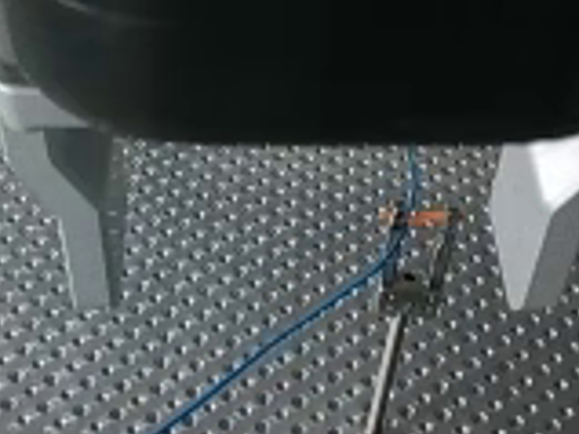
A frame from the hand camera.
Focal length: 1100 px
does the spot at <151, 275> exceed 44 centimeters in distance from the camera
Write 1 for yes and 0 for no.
1
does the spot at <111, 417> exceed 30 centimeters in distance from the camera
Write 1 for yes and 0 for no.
1
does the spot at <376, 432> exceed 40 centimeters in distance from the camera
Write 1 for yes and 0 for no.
1
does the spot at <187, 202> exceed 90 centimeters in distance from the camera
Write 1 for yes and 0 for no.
0
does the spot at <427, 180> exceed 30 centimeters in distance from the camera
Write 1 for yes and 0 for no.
1
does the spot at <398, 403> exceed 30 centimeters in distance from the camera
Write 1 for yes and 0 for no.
1
